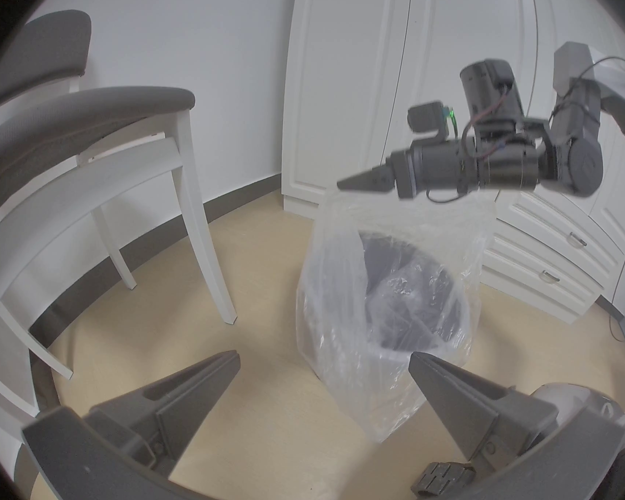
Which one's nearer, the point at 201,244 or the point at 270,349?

the point at 201,244

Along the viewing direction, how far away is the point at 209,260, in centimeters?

30.4 cm

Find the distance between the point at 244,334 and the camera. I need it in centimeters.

39.6 cm

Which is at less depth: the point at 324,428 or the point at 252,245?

the point at 324,428

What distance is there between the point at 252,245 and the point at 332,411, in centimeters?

55.7 cm

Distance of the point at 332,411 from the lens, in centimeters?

27.5 cm

